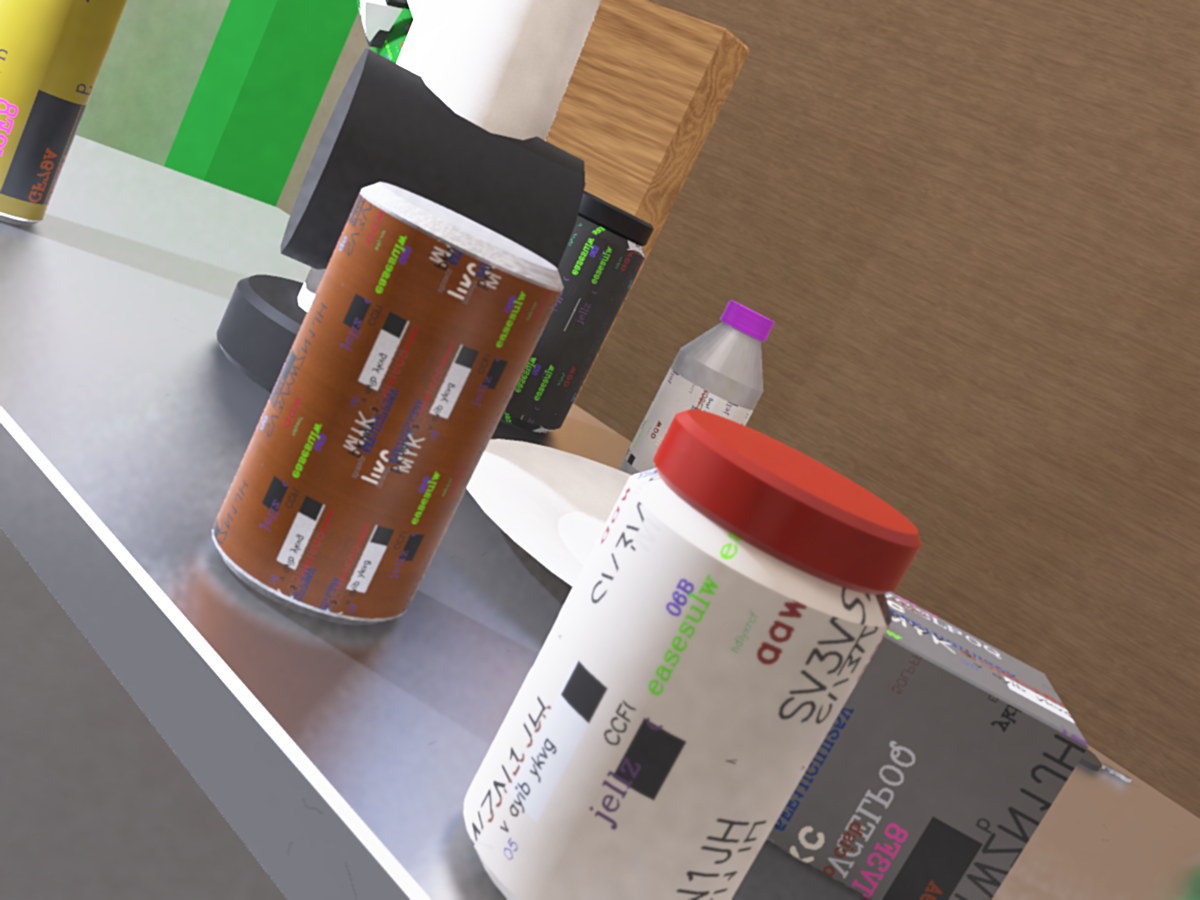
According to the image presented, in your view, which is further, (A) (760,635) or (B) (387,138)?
(B) (387,138)

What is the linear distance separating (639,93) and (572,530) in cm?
144.9

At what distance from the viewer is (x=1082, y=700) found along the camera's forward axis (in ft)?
11.13

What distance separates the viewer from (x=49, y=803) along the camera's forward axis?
160.3 centimetres

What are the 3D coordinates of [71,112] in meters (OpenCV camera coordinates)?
(-0.272, -0.174, 0.589)

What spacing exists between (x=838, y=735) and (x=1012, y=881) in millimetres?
125

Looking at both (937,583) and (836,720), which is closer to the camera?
(836,720)

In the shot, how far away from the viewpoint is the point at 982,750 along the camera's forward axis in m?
0.33

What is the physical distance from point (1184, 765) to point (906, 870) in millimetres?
3401

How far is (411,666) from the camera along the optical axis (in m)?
0.34

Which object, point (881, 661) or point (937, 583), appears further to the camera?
point (937, 583)

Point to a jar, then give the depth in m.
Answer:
(689, 673), 0.233 m

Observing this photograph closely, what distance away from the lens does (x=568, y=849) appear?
9.55 inches

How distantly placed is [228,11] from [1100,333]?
8.662 ft

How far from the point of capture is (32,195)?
59.4 centimetres

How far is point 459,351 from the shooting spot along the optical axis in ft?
1.05

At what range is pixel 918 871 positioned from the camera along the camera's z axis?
335 mm

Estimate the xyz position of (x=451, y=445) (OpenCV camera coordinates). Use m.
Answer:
(-0.043, -0.001, 0.333)
